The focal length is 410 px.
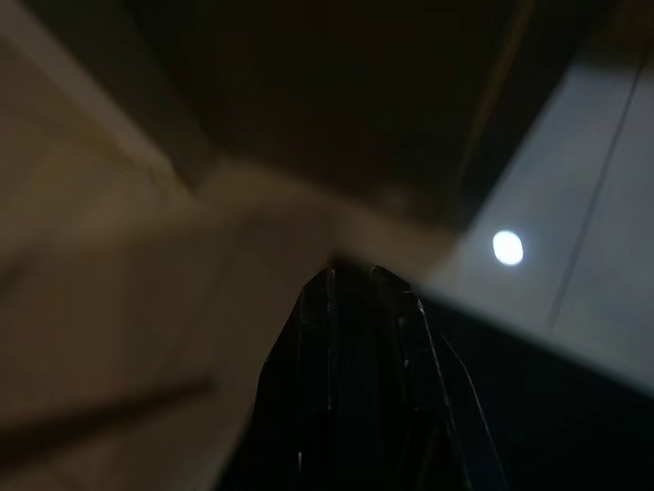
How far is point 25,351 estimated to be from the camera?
88.5 centimetres

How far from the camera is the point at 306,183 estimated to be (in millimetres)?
925

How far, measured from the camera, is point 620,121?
86.5 cm

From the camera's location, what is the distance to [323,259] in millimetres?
868

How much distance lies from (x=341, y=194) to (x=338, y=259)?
14.6 centimetres

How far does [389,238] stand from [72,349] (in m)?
0.72

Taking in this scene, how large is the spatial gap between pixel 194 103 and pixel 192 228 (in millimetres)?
270

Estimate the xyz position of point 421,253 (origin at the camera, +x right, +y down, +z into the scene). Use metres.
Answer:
(0.194, 0.018, 0.849)

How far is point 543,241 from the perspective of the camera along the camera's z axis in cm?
81.9

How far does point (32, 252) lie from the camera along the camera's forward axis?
0.96m

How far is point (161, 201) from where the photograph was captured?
0.96m

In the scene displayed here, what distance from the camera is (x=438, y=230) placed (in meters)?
0.86

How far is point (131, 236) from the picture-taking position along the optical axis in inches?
36.89

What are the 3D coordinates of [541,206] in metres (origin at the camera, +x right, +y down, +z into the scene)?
(0.440, -0.079, 0.841)

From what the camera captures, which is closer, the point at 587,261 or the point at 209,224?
the point at 587,261

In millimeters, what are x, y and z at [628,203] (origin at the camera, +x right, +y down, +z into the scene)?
(605, -83, 814)

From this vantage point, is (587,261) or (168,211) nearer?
(587,261)

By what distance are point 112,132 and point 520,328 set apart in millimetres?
897

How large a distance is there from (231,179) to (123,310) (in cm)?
37.4

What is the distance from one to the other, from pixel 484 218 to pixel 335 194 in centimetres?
31.9
